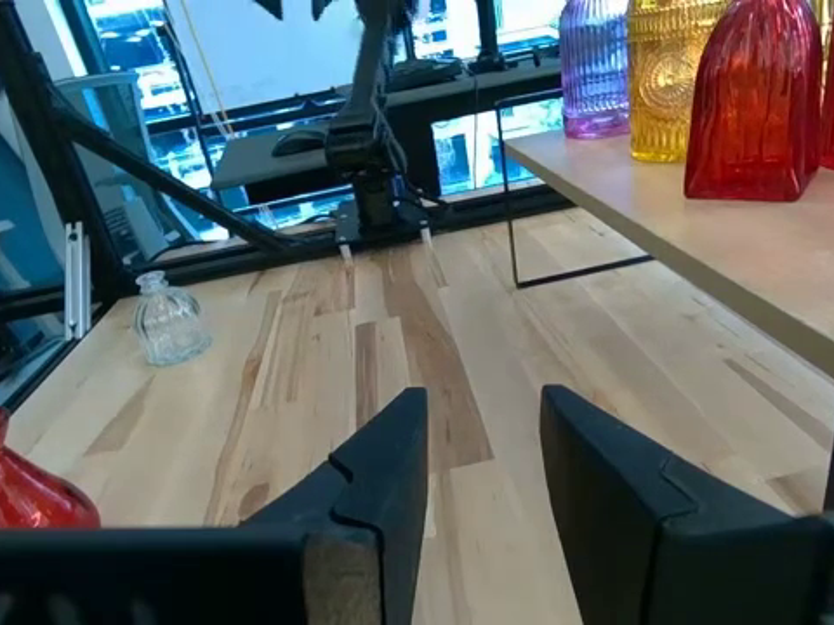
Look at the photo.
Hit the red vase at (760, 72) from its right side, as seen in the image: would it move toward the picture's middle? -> yes
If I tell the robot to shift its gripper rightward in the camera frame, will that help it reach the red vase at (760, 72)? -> yes
